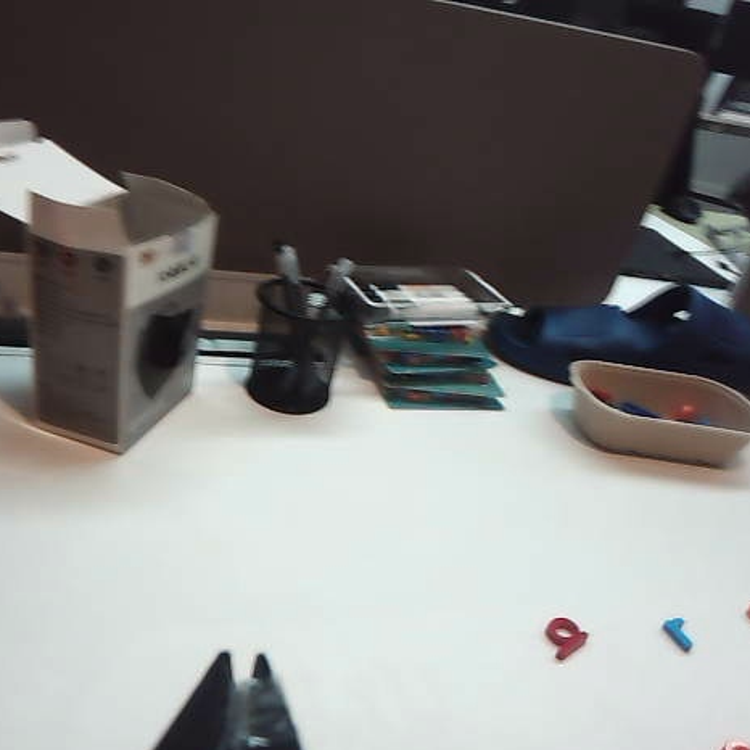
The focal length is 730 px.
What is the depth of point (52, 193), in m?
0.553
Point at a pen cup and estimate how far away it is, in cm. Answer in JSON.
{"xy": [300, 342], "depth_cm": 64.4}
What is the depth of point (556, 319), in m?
0.843
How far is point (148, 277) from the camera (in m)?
0.524
